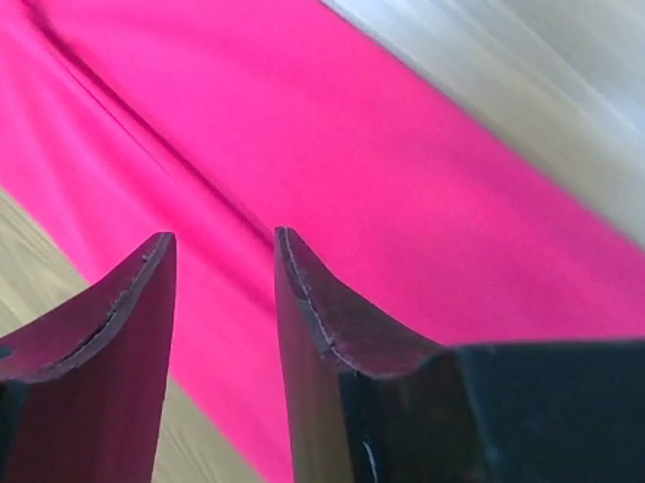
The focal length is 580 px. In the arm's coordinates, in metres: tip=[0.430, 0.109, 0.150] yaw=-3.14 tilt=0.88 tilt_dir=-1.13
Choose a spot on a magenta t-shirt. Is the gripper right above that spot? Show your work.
Magenta t-shirt: at (283, 104)
Going straight down, the gripper lands at: (352, 188)
Offset right in the picture ~ -0.032 m
Offset up in the picture ~ 0.036 m
Picture right, in the arm's axes = (cos(yaw), sin(yaw)) = (cos(-3.14), sin(-3.14)) = (-1.000, -0.002)
Picture up, in the arm's axes = (-sin(yaw), cos(yaw)) = (0.002, -1.000)
Move = offset right * picture right + offset up * picture up = -0.032 * (-1.000, -0.002) + 0.036 * (0.002, -1.000) = (0.032, -0.036) m
Target = tip + move = (0.430, 0.109) + (0.032, -0.036) = (0.462, 0.073) m
Distance to move = sqrt(0.032**2 + (-0.036)**2) = 0.048 m
Lined up (within 0.02 m)? 0.048 >= 0.02, so no
